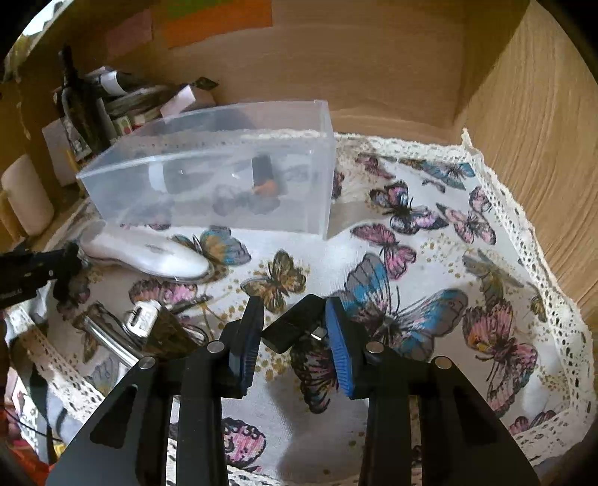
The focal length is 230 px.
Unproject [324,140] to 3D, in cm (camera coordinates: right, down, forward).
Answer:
(1.9, -6.5, 12.8)

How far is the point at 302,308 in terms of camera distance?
0.12 metres

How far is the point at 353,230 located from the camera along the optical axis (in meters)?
0.18

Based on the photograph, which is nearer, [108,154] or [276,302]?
[276,302]

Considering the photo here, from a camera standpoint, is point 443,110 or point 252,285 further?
point 443,110

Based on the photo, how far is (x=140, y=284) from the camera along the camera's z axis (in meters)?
0.15

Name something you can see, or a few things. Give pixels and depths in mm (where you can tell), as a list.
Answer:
- small black block [295,327]: 117 mm
- clear plastic box [224,176]
- white lint remover [146,254]: 147 mm
- dark lighter [264,176]: 150 mm

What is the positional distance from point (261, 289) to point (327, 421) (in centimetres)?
9.2

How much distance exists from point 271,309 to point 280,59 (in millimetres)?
370

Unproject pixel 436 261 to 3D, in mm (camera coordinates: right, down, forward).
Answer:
(112, 10, 156)

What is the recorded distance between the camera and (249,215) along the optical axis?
17.8cm

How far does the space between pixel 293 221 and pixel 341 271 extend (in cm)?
5.3

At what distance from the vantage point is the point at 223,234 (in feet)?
0.61

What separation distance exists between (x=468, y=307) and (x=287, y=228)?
0.14 meters

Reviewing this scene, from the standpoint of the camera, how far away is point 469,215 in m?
0.19

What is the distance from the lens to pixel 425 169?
26.1cm

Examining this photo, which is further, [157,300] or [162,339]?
[157,300]

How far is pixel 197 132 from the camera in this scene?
28.8 centimetres
